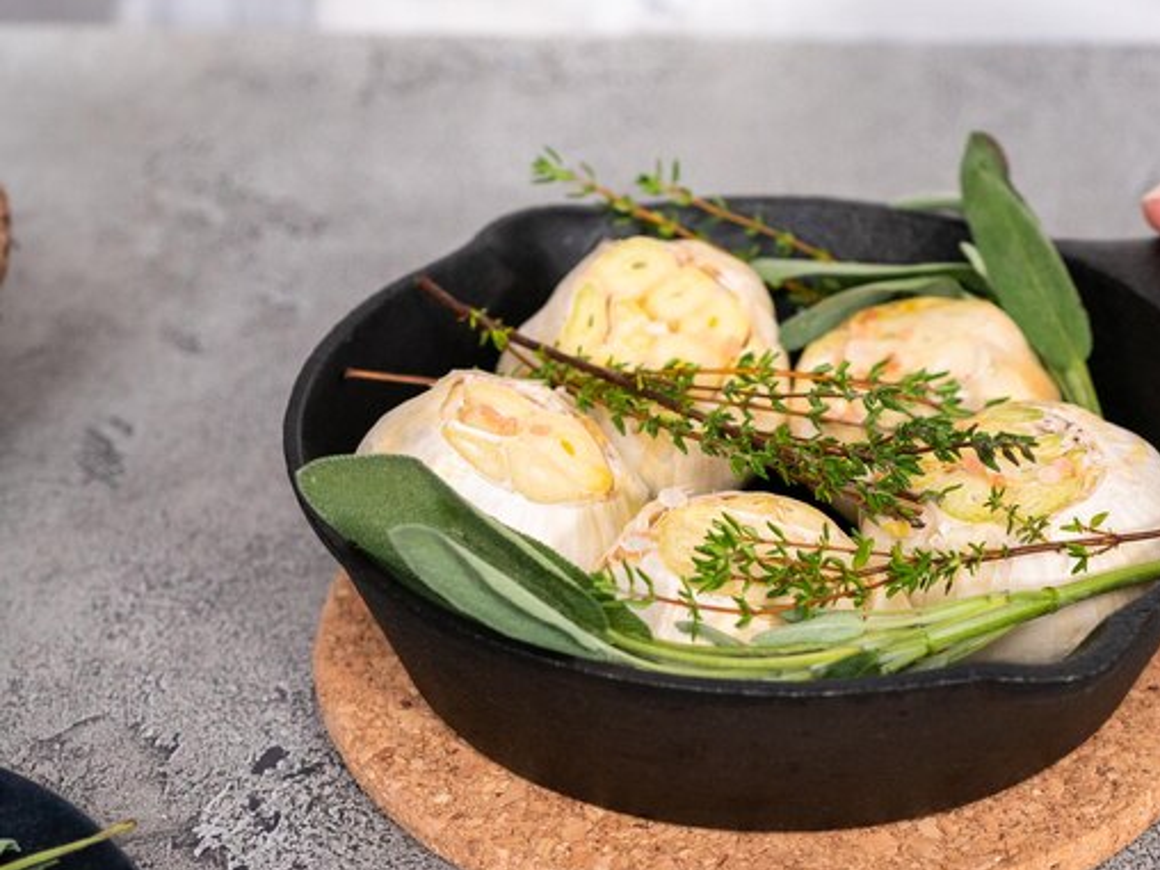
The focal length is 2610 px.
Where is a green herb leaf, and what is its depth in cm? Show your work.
Position in the image: (444, 510)
Edges: (302, 469), (608, 619)
Span in pixels = √((608 - 302)² + (619 - 469)²) = 341 px
Actual span ≈ 5.8 cm
Depth = focal length · actual span / span in pixels = 2610 · 5.8 / 341 = 44.4 cm
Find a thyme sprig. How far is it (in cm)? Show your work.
Position in the image: (747, 419)
Edges: (419, 286), (1030, 460)
Span in pixels = √((1030 - 419)² + (460 - 286)²) = 635 px
Actual span ≈ 11.9 cm
Depth = focal length · actual span / span in pixels = 2610 · 11.9 / 635 = 48.9 cm
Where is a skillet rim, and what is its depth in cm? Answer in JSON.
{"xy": [839, 688], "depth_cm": 42.0}
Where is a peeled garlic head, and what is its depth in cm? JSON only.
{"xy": [1040, 489], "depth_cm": 47.3}
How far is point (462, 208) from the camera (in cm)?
72.5
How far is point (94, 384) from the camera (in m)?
0.633
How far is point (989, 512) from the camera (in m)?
0.470
